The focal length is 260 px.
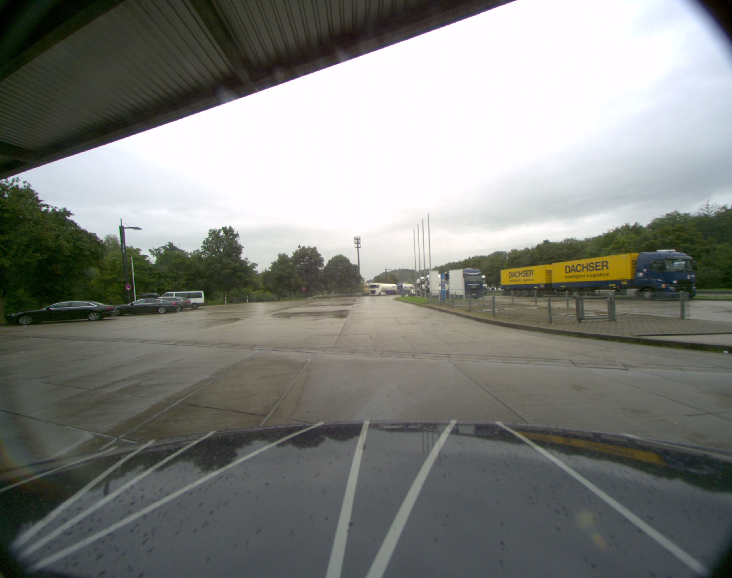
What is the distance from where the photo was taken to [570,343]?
7.28m

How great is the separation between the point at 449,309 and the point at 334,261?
51384 mm

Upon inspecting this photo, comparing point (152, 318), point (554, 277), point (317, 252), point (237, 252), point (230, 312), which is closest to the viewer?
point (152, 318)

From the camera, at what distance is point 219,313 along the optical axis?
2216 cm

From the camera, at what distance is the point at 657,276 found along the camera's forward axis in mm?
19941

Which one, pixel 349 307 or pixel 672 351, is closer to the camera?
pixel 672 351

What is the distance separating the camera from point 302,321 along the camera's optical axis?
550 inches

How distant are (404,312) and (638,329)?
1096 centimetres

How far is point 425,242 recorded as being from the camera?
31.5 m

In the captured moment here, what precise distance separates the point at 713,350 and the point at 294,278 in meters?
53.7

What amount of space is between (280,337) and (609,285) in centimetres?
2887

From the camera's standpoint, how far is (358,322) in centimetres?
1306

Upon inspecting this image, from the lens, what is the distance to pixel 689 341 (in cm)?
626

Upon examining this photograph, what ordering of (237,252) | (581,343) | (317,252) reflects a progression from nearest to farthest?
(581,343) → (237,252) → (317,252)

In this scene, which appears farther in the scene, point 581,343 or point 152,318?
point 152,318

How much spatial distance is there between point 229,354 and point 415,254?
3209 centimetres

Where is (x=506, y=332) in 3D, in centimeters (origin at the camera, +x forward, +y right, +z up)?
(916, 496, -143)

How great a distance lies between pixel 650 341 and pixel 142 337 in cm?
1636

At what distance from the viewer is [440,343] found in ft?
25.4

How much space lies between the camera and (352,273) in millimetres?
64134

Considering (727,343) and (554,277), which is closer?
(727,343)

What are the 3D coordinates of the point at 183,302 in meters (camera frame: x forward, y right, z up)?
(25.38, -18.20, -1.06)

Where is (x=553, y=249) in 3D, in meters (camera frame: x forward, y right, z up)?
(48.49, 35.03, 8.06)
